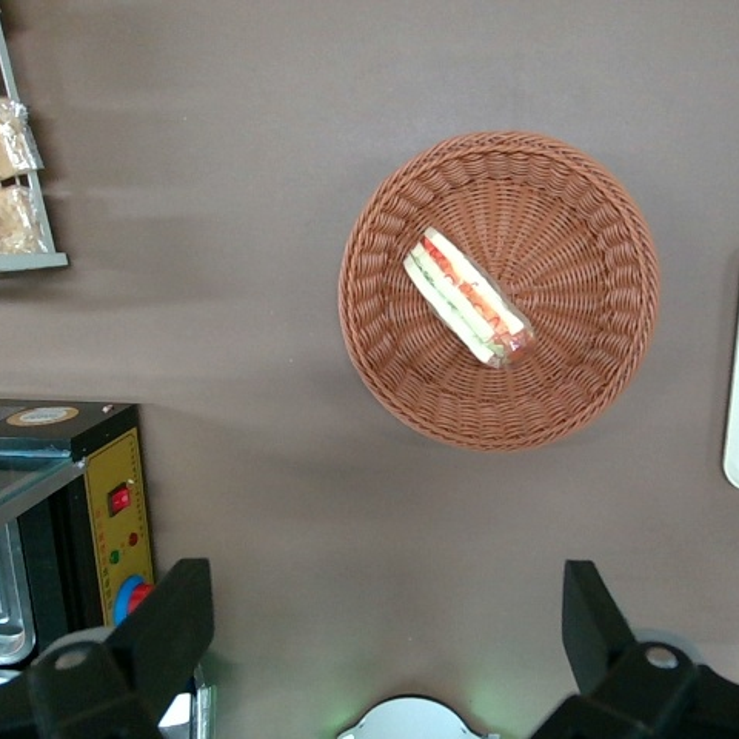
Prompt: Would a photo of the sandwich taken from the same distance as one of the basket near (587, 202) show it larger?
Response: no

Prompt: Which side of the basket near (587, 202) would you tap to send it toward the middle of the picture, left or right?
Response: right

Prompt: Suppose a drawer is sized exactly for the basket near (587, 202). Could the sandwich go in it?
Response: yes

